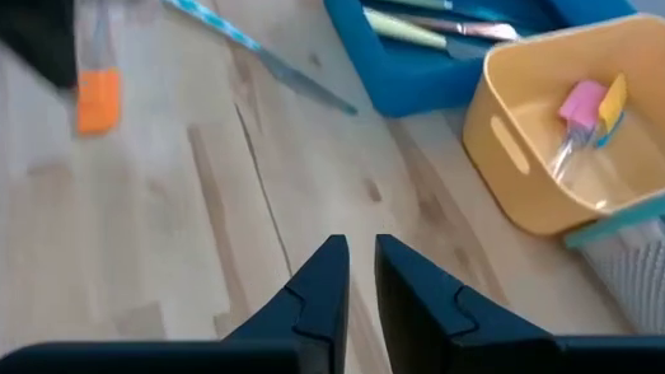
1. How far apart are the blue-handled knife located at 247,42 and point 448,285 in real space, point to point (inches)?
14.2
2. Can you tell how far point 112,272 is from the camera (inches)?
10.9
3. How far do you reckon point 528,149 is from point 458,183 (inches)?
3.1
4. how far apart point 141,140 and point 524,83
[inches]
12.9
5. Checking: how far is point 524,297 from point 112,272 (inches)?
11.4
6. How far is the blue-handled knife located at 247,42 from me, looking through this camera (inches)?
15.2
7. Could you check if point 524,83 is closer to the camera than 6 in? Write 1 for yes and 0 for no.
0
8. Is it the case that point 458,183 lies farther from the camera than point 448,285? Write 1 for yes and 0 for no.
1
